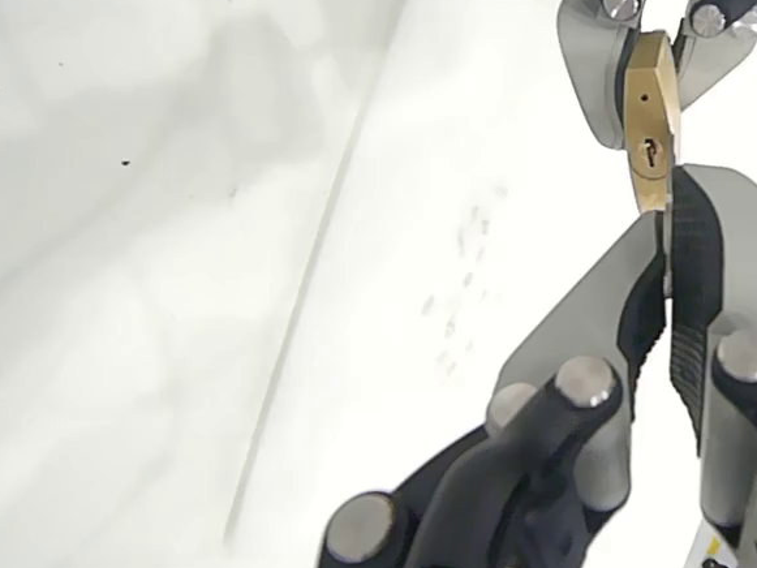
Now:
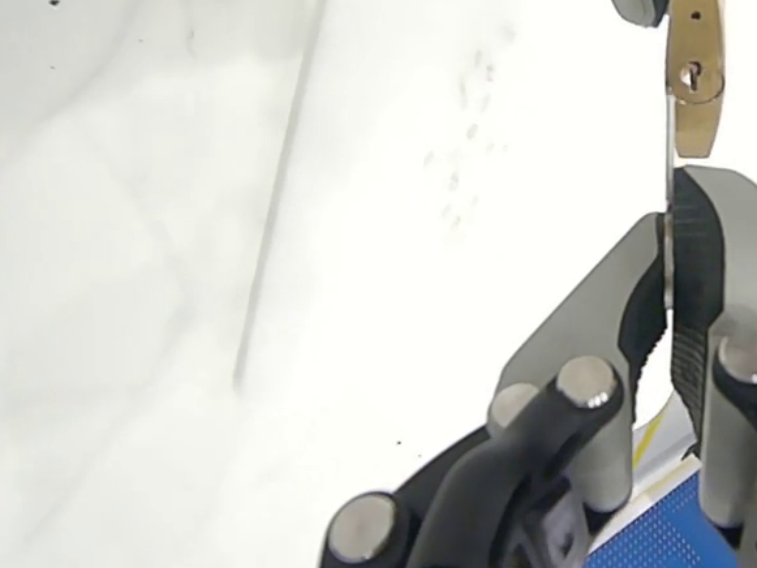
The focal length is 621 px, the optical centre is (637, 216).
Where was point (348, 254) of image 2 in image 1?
[351, 397]
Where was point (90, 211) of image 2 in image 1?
[123, 344]
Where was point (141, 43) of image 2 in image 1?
[192, 196]
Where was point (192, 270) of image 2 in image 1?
[204, 407]
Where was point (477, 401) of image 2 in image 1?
out of view
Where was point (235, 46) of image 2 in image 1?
[269, 200]
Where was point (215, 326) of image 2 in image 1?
[218, 467]
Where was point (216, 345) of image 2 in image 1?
[217, 488]
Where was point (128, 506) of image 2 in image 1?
out of view
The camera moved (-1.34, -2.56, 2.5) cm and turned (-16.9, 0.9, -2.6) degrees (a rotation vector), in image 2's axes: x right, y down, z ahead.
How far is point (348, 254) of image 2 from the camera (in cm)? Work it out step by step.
Same point in image 1: (351, 397)
Lens distortion: too large to triangulate
Depth by eye: about 28.4 cm
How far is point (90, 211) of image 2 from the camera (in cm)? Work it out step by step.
Same point in image 1: (123, 344)
Lens distortion: too large to triangulate
Depth by eye: about 20.5 cm
